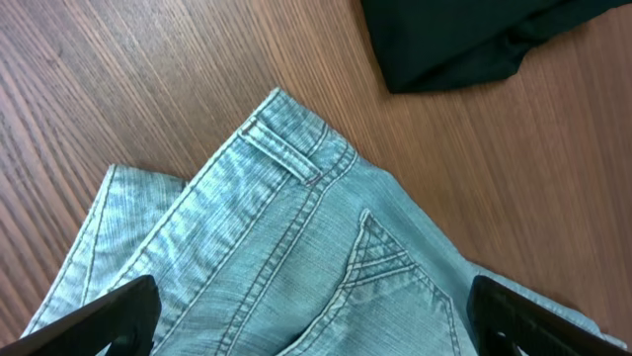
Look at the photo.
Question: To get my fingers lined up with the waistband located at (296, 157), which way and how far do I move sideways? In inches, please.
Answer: left: 0.4 inches

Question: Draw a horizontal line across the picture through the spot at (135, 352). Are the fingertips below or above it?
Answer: above

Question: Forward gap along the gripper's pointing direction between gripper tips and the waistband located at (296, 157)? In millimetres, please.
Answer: approximately 93 millimetres

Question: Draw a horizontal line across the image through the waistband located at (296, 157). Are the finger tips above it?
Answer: no

